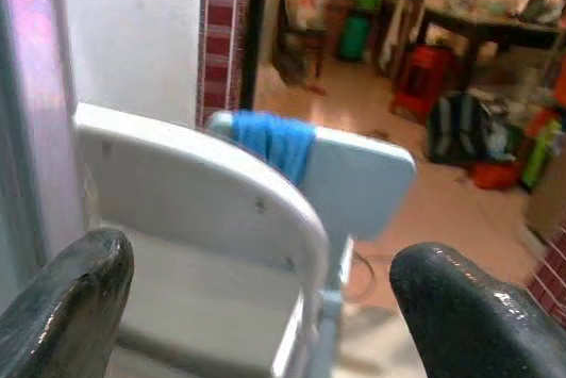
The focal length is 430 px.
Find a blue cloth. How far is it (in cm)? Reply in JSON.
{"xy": [269, 142], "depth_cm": 69.4}
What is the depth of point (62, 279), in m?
0.073
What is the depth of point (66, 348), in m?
0.066
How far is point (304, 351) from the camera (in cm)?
55.6
